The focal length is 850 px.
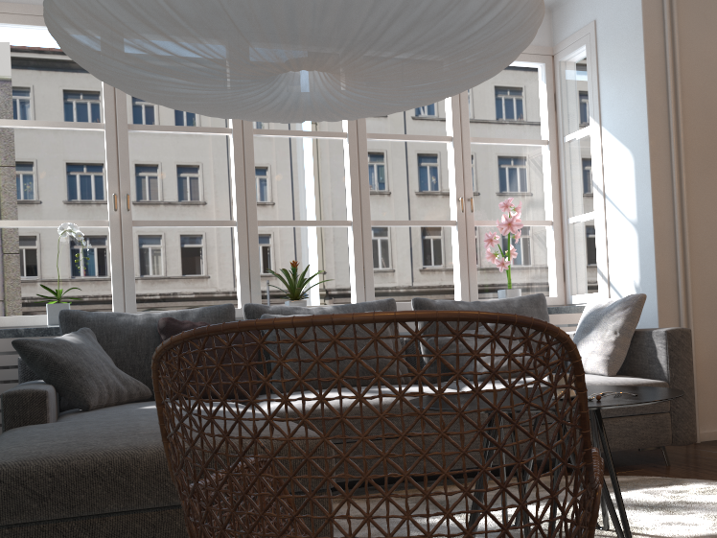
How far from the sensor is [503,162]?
54540 millimetres

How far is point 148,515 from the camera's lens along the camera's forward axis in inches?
88.7

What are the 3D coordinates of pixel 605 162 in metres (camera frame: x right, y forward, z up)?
(1.49, 5.09, 0.64)

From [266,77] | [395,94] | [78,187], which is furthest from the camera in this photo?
[78,187]

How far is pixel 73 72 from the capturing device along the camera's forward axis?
59528 mm

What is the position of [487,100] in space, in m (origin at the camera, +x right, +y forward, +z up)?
(8.32, 55.02, 10.82)

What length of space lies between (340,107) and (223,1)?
824 mm

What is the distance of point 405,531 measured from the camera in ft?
9.31

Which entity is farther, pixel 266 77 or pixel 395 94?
pixel 395 94

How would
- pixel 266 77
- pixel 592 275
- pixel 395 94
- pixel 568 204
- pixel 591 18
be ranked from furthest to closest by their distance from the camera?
pixel 592 275 > pixel 568 204 > pixel 591 18 > pixel 395 94 > pixel 266 77

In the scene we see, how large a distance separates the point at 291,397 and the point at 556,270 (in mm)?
2477

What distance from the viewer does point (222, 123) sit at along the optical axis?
59352 millimetres

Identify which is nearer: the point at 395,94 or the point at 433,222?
the point at 395,94

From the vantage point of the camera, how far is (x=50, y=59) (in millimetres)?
59457

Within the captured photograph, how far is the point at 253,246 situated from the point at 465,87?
233cm

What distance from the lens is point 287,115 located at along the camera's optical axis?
2.93m

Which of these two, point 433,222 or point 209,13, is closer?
point 209,13

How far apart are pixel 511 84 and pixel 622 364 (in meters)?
52.7

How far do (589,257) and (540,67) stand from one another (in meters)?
18.3

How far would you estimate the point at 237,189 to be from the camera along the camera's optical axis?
4.93m

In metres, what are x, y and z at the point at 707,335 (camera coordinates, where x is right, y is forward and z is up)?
(1.98, 4.69, -0.37)

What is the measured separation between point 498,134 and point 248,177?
2021 inches

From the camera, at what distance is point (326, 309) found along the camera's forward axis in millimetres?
4453
